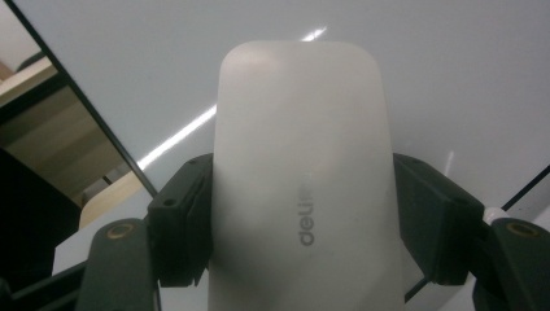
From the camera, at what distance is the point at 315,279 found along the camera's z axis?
84 millimetres

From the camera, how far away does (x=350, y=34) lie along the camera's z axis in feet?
0.48

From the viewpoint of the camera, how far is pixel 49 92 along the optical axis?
0.87 metres

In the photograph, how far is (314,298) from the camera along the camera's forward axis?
0.271ft

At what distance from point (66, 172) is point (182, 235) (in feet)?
5.40

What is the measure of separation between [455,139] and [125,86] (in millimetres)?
169

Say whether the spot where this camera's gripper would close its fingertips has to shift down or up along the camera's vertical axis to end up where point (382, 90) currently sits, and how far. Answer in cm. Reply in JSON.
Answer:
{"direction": "up", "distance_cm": 3.1}

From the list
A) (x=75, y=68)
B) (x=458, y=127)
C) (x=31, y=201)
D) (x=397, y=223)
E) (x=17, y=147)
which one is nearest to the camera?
(x=397, y=223)

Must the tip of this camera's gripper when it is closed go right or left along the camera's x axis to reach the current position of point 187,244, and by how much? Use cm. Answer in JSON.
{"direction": "left", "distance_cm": 3.1}

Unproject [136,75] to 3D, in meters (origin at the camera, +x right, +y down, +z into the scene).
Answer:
(-0.065, -0.038, 0.132)

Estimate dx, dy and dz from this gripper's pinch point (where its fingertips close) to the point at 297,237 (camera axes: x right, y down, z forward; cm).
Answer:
(-0.3, 1.8, -2.7)

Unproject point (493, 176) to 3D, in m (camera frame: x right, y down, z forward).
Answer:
(0.117, 0.011, 0.150)

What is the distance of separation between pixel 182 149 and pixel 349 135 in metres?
0.08

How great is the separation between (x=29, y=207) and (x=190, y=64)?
1240 millimetres

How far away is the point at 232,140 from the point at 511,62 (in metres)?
0.17

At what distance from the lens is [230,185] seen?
9.1cm

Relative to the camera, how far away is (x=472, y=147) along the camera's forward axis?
0.491 feet

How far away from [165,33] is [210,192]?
9.1cm

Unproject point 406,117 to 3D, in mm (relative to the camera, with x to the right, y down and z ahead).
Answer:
(69, -20, 147)

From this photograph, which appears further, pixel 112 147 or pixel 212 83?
pixel 112 147

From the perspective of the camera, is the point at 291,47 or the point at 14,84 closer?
the point at 291,47

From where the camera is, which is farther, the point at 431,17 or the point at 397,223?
the point at 431,17

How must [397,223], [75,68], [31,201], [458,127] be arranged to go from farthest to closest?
[31,201], [458,127], [75,68], [397,223]

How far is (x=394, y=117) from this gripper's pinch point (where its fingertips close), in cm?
6.8

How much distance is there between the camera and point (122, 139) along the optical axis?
0.13 metres

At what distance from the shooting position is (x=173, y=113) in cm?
13.2

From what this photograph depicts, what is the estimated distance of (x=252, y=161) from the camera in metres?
0.09
